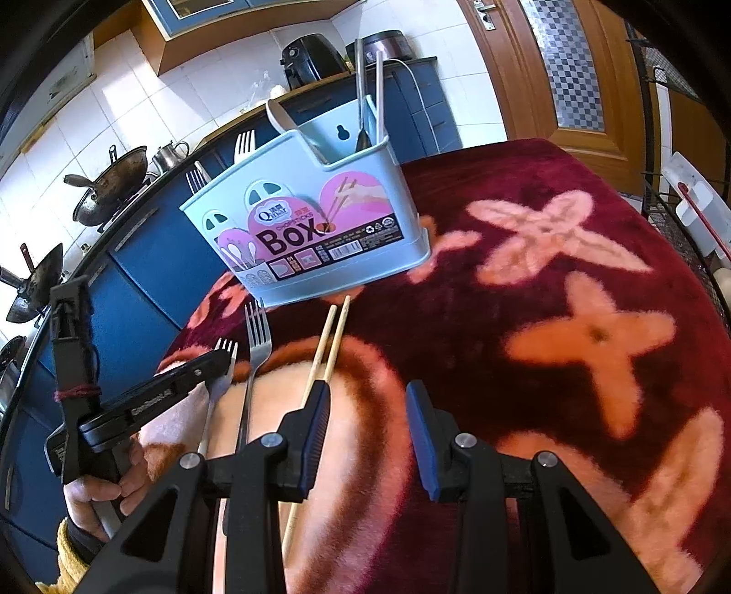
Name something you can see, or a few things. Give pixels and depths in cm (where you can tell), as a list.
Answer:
- chopsticks (336, 342): 18.9 cm
- dark red plush cloth (571, 283): 14.5 cm
- wooden door (571, 68)
- box (315, 229): 20.9 cm

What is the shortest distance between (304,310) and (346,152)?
146mm

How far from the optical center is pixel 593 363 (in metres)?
0.11

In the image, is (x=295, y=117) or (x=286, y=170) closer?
(x=286, y=170)

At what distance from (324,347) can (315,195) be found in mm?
110

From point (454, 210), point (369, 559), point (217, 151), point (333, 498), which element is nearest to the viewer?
point (369, 559)

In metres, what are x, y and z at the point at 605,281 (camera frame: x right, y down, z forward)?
(0.155, -0.023, 0.132)

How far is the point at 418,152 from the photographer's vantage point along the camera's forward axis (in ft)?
3.62

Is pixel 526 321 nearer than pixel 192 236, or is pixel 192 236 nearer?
pixel 526 321

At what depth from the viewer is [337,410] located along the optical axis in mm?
157

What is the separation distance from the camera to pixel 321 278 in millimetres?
247

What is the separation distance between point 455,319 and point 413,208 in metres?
0.10

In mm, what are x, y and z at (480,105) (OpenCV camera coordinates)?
(598, -1110, 1065)

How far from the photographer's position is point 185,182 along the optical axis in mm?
545

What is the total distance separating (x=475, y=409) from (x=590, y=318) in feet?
0.28

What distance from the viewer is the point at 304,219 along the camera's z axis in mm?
201

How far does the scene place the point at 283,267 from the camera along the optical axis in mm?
241

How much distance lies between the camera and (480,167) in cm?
31.3
